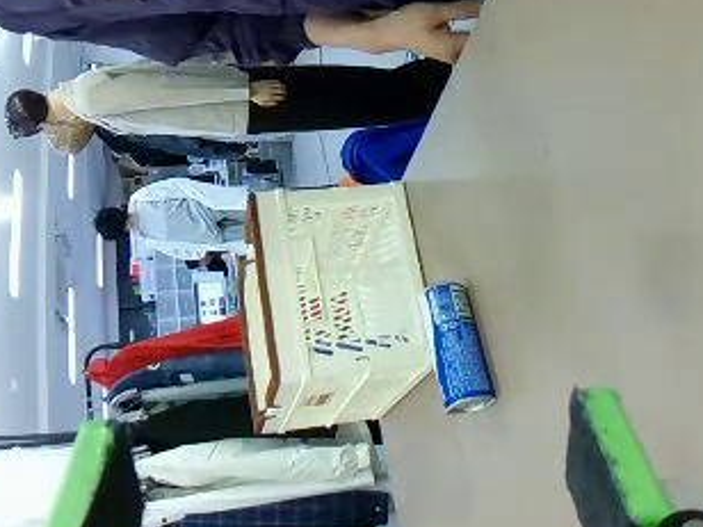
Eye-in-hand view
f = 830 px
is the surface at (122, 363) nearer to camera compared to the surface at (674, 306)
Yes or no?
No

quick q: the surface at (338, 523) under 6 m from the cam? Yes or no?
Yes

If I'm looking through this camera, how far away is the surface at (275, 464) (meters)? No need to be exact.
2.1

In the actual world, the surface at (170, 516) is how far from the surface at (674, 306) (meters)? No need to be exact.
1.9

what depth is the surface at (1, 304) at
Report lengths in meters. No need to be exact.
5.5

